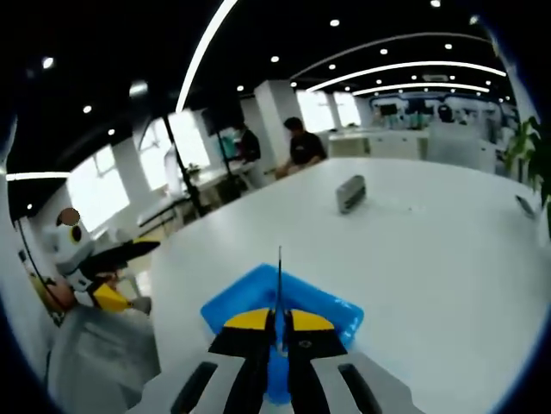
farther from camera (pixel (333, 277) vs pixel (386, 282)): pixel (333, 277)
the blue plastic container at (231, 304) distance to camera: 24 cm
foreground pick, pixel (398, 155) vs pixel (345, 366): pixel (345, 366)
